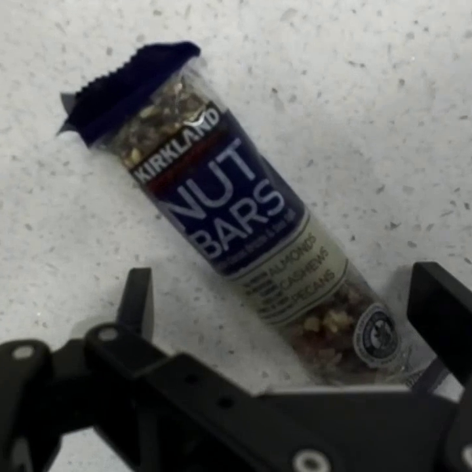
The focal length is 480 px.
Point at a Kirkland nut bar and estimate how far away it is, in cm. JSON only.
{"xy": [148, 113], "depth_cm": 13.7}
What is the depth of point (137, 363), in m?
0.104
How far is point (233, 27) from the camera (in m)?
0.140
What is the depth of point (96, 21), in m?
0.142
